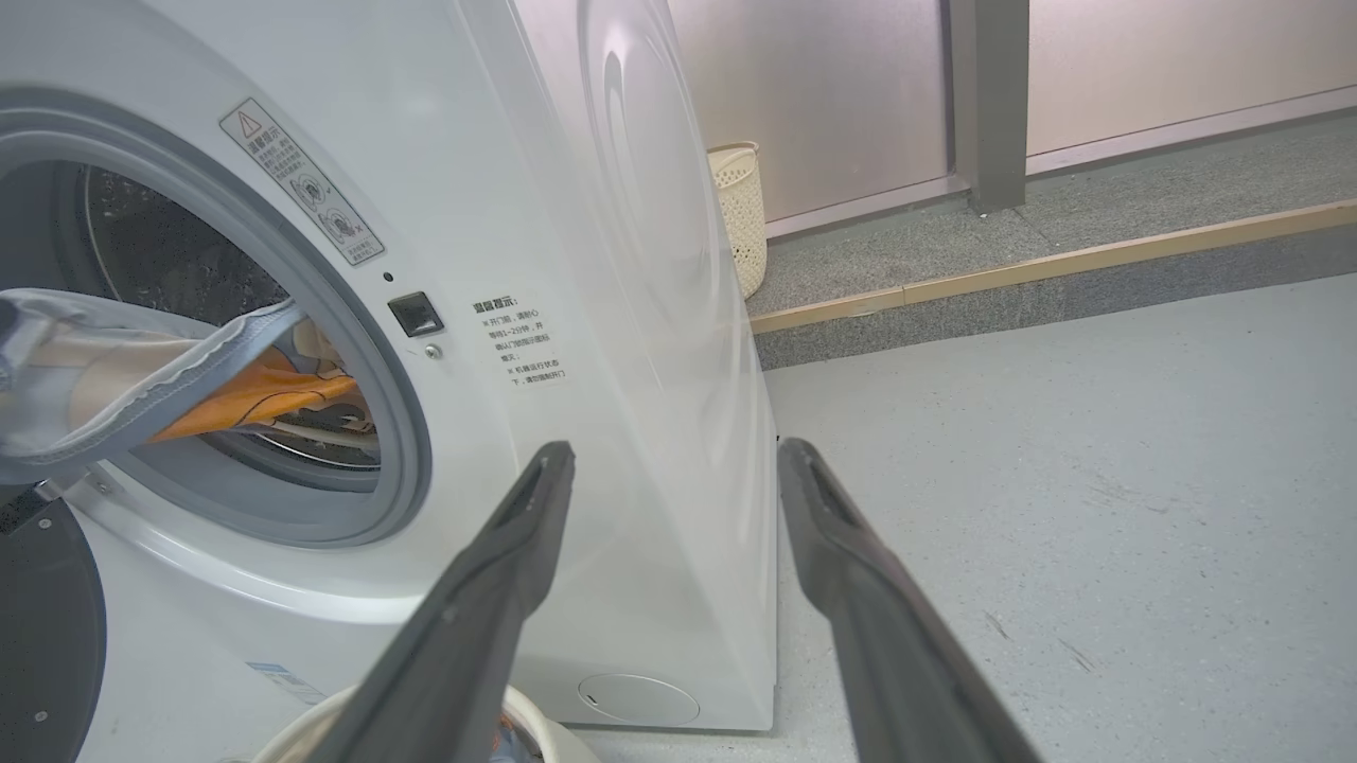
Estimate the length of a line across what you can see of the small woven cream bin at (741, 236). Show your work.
Physical span ~ 27.4 cm
Edges: (732, 144), (747, 297)
Span in the image = sqrt((747 - 732)**2 + (297 - 144)**2) = 154 px
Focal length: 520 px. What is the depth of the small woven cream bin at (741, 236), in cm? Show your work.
Depth = focal length * physical span / span in the image = 520 * 27.4 / 154 = 92.5 cm
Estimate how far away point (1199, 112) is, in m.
1.00
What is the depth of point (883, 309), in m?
0.93
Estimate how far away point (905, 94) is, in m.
1.06
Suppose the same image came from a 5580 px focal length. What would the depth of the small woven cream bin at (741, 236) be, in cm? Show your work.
Depth = focal length * physical span / span in the image = 5580 * 27.4 / 154 = 992.8 cm
